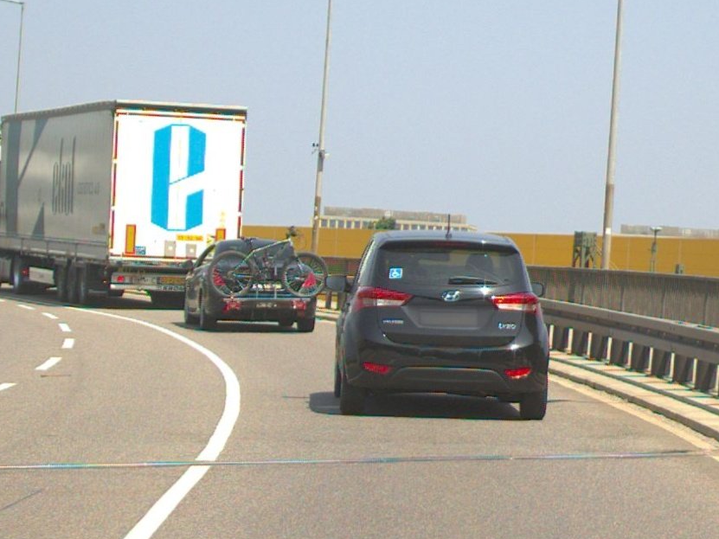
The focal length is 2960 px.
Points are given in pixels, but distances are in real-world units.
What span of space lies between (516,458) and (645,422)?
438 cm

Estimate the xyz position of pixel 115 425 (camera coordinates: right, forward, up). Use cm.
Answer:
(-190, 2316, -120)

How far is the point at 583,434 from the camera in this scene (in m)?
23.9

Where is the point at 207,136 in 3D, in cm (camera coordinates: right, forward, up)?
(-289, 5624, 250)

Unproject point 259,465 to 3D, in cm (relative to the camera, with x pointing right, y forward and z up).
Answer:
(-67, 1993, -131)

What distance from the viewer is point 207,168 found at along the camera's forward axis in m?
56.3

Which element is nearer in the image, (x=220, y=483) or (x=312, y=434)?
(x=220, y=483)

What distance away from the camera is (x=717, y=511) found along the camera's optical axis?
675 inches

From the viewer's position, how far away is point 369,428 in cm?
2361

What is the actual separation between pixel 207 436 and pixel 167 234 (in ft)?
110

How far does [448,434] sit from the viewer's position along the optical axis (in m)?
23.3

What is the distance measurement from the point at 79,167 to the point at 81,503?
1800 inches

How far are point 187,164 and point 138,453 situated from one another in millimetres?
35683

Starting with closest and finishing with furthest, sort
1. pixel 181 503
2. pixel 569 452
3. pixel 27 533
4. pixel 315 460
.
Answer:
pixel 27 533 → pixel 181 503 → pixel 315 460 → pixel 569 452

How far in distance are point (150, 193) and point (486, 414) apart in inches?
1200

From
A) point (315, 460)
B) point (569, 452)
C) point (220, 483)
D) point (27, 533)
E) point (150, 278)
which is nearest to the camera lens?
point (27, 533)

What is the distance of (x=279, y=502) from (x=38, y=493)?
4.68 feet

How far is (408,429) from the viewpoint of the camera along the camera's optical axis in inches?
935

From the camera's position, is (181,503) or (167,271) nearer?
(181,503)

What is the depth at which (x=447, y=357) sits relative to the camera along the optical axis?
953 inches

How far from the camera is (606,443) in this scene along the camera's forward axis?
22.7 m

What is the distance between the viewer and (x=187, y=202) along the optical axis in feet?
184
